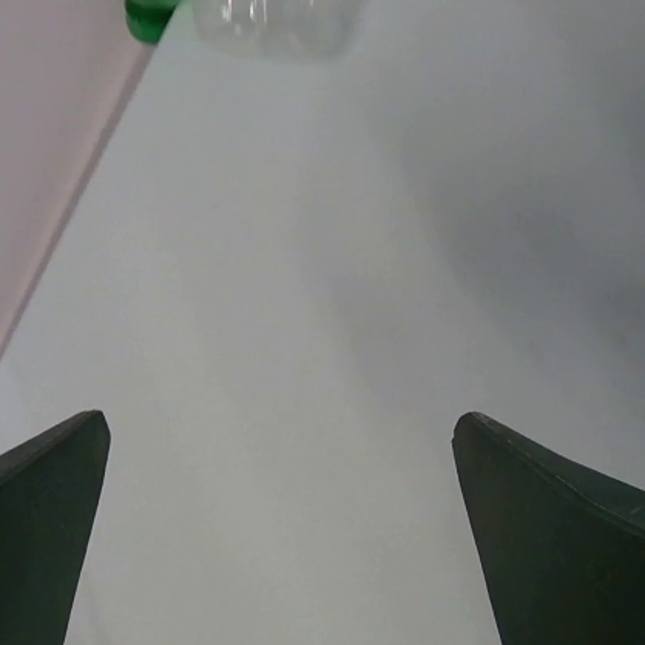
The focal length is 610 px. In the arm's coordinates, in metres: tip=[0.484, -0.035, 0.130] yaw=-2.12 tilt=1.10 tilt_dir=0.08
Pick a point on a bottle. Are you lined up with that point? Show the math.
Bottle: at (151, 2)
Where the gripper would land if lowered vertically: (509, 382)
Error right in the picture ≈ -0.208 m
Error up in the picture ≈ 0.203 m
Picture right, in the arm's axes = (cos(yaw), sin(yaw)) = (cos(-2.12), sin(-2.12)) = (-0.522, -0.853)
Picture up, in the arm's axes = (-sin(yaw), cos(yaw)) = (0.853, -0.522)
Move = error right × picture right + error up × picture up = -0.208 × (-0.522, -0.853) + 0.203 × (0.853, -0.522) = (0.282, 0.071) m
New position = tip + move = (0.484, -0.035) + (0.282, 0.071) = (0.766, 0.036) m
Distance to move = √(0.282² + 0.071²) = 0.291 m
Lined up (within 0.02 m)? 0.291 ≥ 0.02, so no
